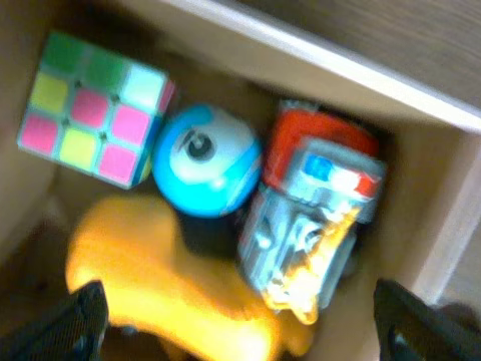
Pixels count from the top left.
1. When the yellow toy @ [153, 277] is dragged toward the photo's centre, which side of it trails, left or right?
left
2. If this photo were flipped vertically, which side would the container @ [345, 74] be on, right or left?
right
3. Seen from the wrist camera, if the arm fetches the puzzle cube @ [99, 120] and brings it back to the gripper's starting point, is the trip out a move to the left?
yes
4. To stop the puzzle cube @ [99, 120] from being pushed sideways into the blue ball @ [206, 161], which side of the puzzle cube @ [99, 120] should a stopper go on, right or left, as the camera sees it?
right
